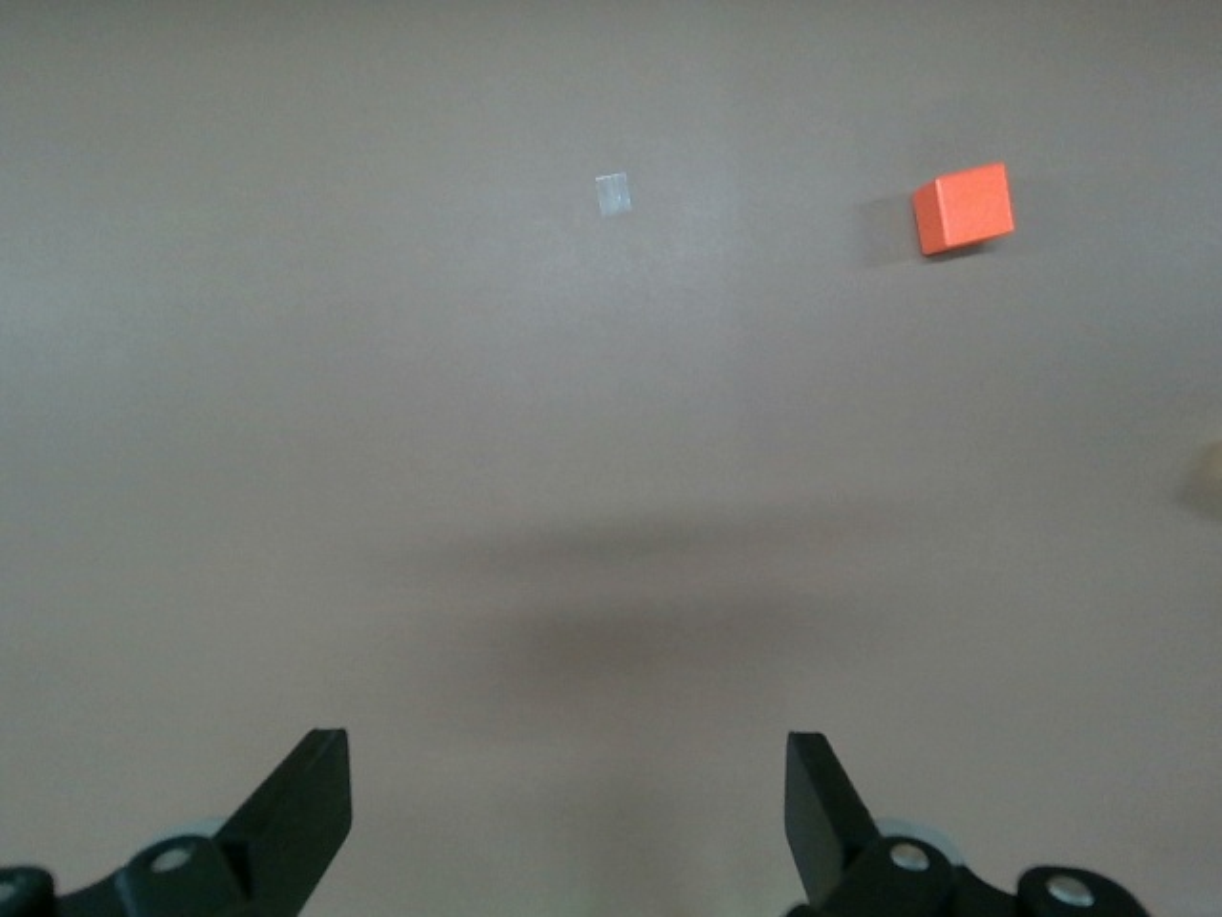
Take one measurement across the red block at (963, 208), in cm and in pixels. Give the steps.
True size ≈ 5.0 cm
Edges: (954, 173), (972, 243)
Size in pixels = √((972 - 954)² + (243 - 173)²) = 72 px
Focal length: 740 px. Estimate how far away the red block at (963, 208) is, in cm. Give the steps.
Distance = focal length · true size / size in pixels = 740 · 5.0 / 72 = 51.4 cm
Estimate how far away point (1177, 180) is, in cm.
55.6
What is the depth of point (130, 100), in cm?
57.1
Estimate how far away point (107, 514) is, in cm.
62.4
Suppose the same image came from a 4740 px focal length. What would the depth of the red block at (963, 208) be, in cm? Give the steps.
Distance = focal length · true size / size in pixels = 4740 · 5.0 / 72 = 329.2 cm
